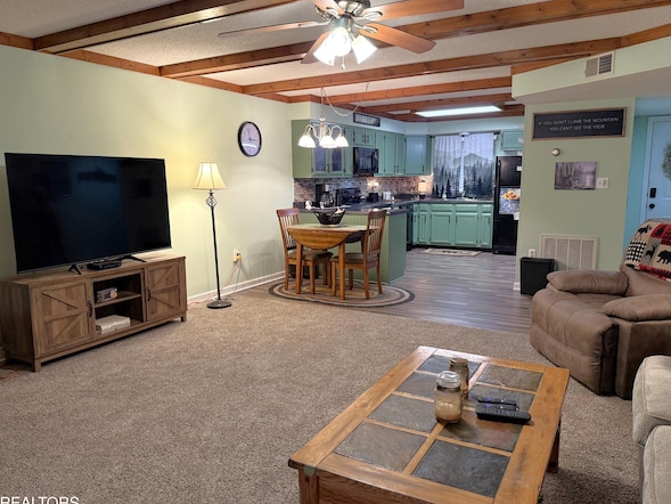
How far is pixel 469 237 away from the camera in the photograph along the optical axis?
878cm

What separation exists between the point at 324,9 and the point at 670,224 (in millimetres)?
2896

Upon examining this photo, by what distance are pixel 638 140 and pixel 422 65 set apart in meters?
3.99

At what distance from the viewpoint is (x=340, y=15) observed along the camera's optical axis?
234 cm

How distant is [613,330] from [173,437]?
257 centimetres

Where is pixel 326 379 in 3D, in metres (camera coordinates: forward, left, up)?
(3.25, 0.06, -0.84)

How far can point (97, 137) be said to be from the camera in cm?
419

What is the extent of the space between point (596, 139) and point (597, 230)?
38.1 inches

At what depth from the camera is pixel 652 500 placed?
1.46 m

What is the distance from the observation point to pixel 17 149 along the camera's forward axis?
12.0 ft

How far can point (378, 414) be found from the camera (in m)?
1.87

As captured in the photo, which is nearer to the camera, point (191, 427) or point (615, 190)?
point (191, 427)

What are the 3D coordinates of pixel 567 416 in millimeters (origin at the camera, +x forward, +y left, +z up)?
(2766, -1292, -916)

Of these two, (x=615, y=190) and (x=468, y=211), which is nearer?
(x=615, y=190)

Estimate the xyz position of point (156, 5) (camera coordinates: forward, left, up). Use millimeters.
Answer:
(3051, 1108, 1526)

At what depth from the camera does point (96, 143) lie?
4185 millimetres

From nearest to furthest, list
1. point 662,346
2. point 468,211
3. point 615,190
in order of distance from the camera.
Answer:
point 662,346 → point 615,190 → point 468,211

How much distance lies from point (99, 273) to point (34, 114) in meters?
1.30

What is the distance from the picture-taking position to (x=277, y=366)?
3.47 meters

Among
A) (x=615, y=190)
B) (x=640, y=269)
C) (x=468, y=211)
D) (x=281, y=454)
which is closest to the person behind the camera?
(x=281, y=454)

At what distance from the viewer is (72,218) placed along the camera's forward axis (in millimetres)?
3671

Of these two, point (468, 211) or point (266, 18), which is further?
point (468, 211)

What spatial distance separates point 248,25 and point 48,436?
286 cm
